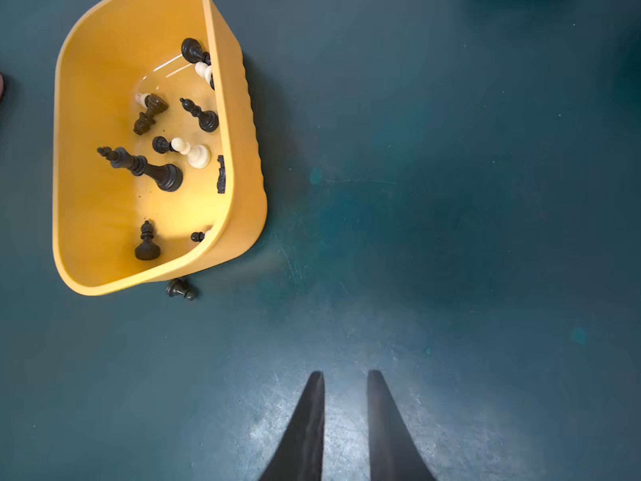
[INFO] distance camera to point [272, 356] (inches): 8.9
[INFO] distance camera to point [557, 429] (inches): 6.3
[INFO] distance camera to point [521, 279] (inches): 7.0
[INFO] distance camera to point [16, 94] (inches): 16.2
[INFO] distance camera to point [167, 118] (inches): 11.7
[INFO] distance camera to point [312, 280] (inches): 8.8
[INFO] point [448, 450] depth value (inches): 6.9
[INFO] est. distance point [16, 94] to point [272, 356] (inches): 20.7
